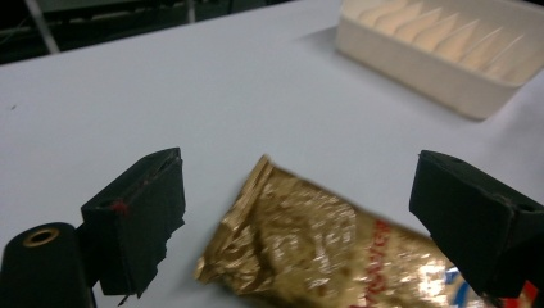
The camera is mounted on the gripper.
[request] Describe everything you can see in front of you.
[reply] A shiny, crinkled gold packet with some red lettering lies on a smooth white surface, between the two black fingers of my gripper. In the upper right there is a cream-coloured plastic tray with a row of ridges or dividers inside. The background beyond the far edge of the surface is dark.
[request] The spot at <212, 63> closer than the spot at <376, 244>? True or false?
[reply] False
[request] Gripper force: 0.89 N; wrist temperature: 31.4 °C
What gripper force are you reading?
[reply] 0.89 N
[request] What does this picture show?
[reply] It shows a gold foil packet on a white surface between two black gripper fingers, with a pale divided tray behind it.
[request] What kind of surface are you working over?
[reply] A smooth white tabletop.
